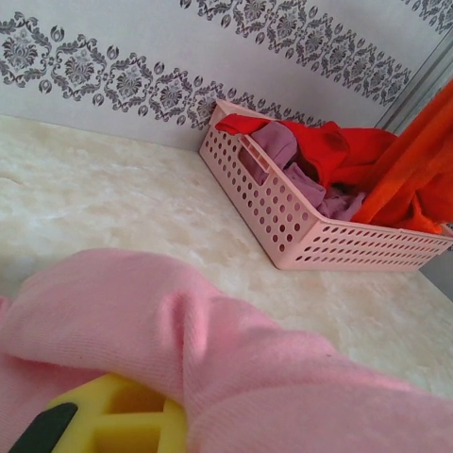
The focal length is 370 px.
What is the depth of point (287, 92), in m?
0.56
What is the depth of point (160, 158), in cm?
48.5
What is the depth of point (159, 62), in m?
0.44
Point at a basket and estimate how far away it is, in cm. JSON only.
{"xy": [299, 240], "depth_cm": 37.6}
